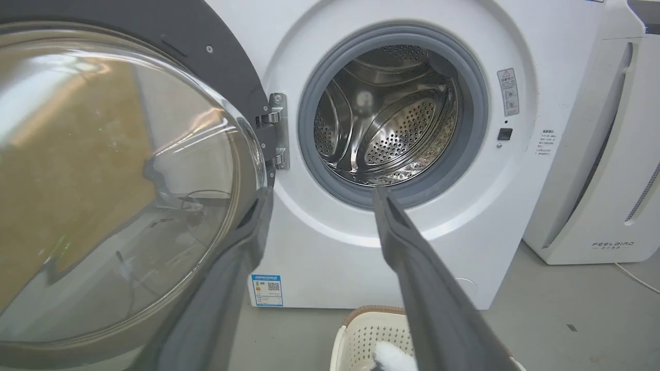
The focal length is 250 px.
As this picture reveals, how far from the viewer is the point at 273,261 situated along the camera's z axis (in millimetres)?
567

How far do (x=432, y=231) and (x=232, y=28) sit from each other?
526 millimetres

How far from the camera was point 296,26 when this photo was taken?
1.243 ft

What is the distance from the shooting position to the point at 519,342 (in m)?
0.577

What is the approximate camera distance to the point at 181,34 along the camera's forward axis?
25.7 centimetres

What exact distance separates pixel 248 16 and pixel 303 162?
0.249 metres

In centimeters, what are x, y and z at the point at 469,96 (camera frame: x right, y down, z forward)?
(24.4, -14.3, 42.5)

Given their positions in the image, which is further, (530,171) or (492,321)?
(492,321)

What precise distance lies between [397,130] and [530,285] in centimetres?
62.2

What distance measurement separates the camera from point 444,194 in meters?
0.506

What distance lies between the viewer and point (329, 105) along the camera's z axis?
2.609ft

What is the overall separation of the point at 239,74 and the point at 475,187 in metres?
0.468

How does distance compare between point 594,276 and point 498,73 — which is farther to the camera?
point 594,276

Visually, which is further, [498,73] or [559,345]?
[559,345]

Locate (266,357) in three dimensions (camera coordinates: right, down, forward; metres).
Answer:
(-0.136, 0.401, 0.557)

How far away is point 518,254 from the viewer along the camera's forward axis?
853 millimetres

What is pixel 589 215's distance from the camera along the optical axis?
686 millimetres
